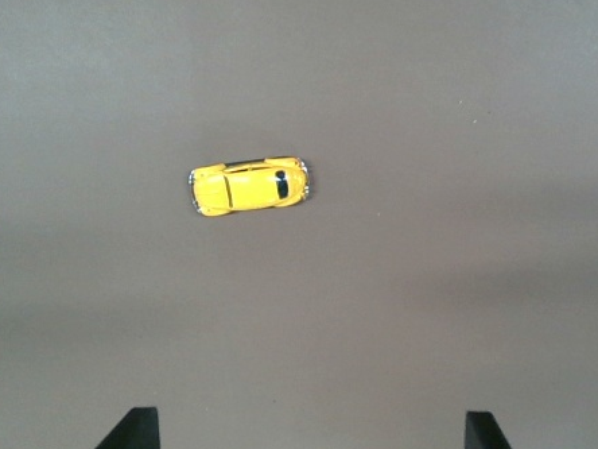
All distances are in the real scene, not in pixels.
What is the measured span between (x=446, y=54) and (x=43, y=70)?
14.70 inches

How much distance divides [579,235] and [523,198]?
7.1 cm

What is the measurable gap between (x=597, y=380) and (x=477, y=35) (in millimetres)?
385

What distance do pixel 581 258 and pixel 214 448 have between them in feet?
1.461

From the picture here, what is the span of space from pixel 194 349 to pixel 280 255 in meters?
0.140

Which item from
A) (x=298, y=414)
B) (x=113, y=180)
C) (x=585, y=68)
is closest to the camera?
(x=585, y=68)

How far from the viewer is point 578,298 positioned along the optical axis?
51.3 centimetres

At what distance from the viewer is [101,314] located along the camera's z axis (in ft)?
1.837

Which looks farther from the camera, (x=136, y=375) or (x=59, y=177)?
(x=136, y=375)

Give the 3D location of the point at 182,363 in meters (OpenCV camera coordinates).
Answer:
(-0.123, 0.148, 0.566)

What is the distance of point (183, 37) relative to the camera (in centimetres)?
49.0

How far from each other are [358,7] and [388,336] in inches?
12.76

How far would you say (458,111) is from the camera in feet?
1.584

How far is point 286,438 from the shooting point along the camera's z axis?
0.578m

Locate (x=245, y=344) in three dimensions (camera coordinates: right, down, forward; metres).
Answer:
(-0.055, 0.127, 0.555)

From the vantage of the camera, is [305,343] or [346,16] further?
[305,343]

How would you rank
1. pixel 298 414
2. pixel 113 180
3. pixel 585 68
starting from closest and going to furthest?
pixel 585 68, pixel 113 180, pixel 298 414

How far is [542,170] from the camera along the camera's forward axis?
488 mm

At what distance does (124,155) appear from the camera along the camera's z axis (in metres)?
0.520

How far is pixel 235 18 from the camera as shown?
482 millimetres

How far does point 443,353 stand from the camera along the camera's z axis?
54.0 cm

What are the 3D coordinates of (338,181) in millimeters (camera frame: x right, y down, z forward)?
(40, -42, 508)

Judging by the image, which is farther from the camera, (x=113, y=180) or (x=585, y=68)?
(x=113, y=180)
